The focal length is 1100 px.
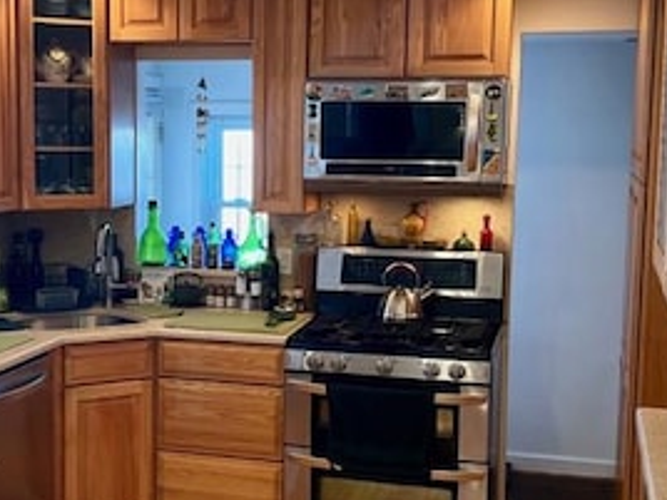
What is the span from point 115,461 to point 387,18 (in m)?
2.00

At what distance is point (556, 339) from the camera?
17.7ft

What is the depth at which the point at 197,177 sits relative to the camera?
4.82 m

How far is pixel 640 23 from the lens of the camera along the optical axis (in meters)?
4.15

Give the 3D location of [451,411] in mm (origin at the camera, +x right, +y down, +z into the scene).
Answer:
(414, 576, 3967)

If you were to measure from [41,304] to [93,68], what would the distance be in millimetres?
1004

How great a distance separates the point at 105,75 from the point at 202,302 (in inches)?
41.2

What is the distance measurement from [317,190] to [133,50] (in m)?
1.00

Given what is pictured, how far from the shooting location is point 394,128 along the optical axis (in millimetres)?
4290

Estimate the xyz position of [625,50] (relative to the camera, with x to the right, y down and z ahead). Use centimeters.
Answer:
(132, -91, 516)

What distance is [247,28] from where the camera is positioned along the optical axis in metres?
4.38

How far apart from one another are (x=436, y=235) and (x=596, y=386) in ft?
4.33

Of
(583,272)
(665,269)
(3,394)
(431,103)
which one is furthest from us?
(583,272)

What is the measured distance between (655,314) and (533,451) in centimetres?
207

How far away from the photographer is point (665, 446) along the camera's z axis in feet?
8.97

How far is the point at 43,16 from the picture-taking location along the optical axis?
14.1ft

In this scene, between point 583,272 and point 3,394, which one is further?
point 583,272

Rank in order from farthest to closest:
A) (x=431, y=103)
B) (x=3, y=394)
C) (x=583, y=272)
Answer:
(x=583, y=272)
(x=431, y=103)
(x=3, y=394)

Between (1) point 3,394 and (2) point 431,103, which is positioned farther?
(2) point 431,103

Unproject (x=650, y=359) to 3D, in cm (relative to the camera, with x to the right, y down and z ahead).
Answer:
(100, 35, 362)

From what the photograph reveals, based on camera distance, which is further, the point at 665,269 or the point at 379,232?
the point at 379,232

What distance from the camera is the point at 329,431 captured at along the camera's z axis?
4.06m

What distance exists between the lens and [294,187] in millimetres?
4422
